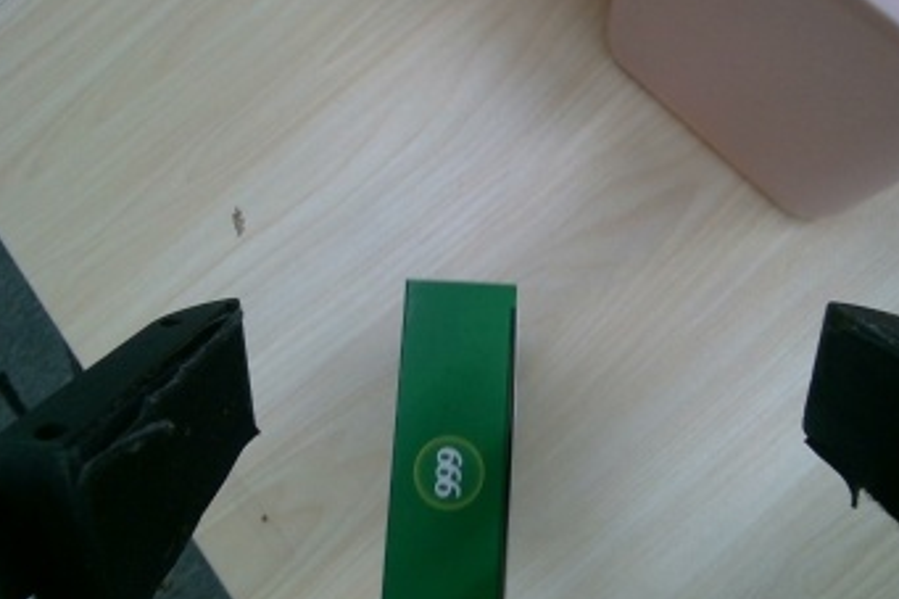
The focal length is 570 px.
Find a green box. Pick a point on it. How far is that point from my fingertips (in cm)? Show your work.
Where the fingertips would meet: pixel (522, 328), depth ≈ 11.4 cm
Green box: pixel (449, 481), depth ≈ 13.3 cm
Ahead = object depth - fingertip depth = 13.3 - 11.4 = 1.9 cm
Right of the fingertips ≈ -1.5 cm
Down from the fingertips ≈ 3.7 cm
Distance = sqrt(ahead^2 + right^2 + down^2) = sqrt(1.9^2 + (-1.5)^2 + 3.7^2) = 4.4 cm
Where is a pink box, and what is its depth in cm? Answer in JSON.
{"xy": [837, 75], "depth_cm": 18.7}
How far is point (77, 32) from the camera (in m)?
0.337
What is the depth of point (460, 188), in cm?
29.5
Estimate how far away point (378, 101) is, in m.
0.308
